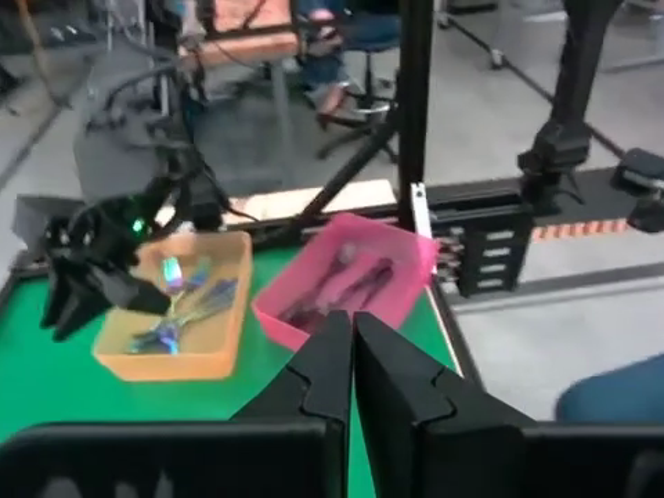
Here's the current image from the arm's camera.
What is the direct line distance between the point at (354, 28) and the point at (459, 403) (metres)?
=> 2.386 m
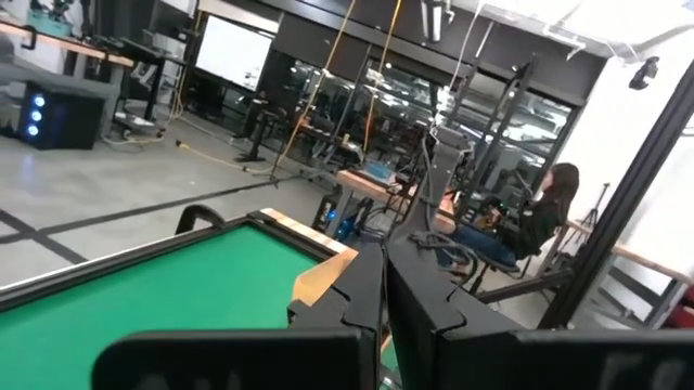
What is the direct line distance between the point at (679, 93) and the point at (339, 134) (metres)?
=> 4.089 m
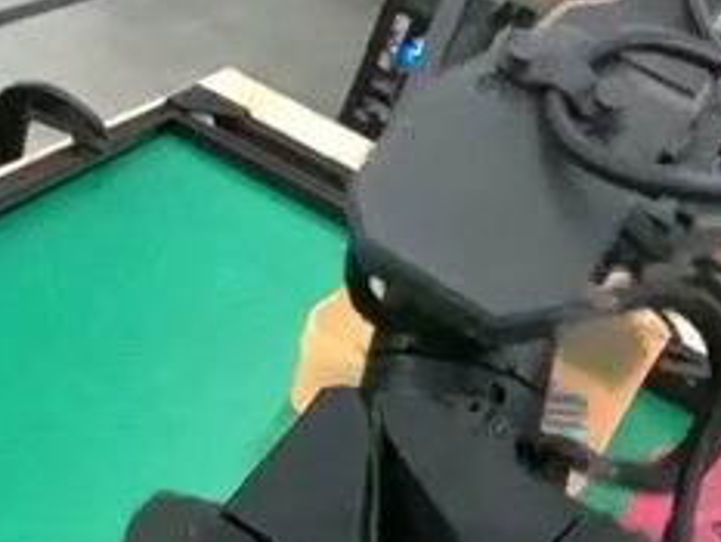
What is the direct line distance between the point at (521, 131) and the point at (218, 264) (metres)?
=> 0.500 m
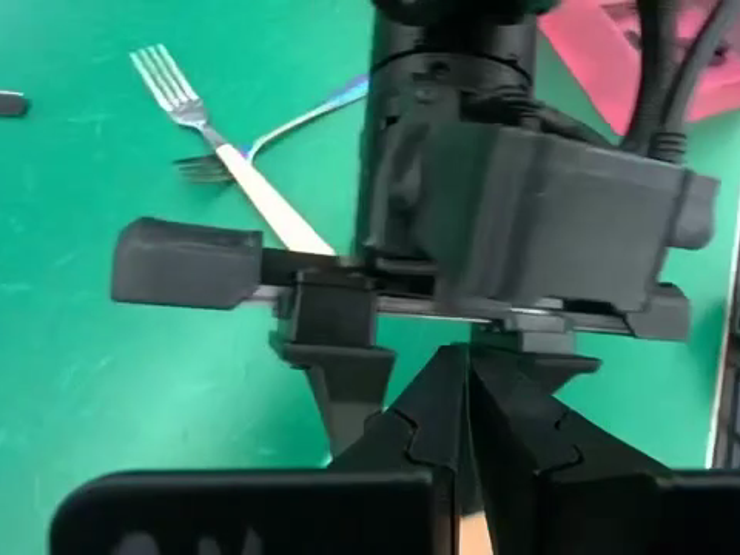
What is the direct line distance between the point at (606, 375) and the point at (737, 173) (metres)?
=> 0.282 m
